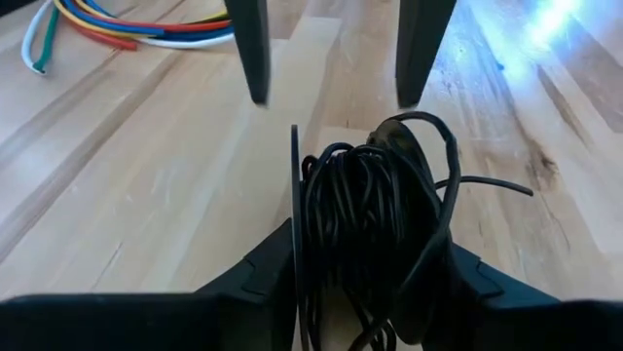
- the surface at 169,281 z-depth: 0.109 m
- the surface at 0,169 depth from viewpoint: 0.140 m
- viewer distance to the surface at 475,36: 0.232 m
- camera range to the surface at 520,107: 0.178 m
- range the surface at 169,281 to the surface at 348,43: 0.187 m
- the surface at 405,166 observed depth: 0.084 m
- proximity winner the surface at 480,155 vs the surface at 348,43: The surface at 480,155
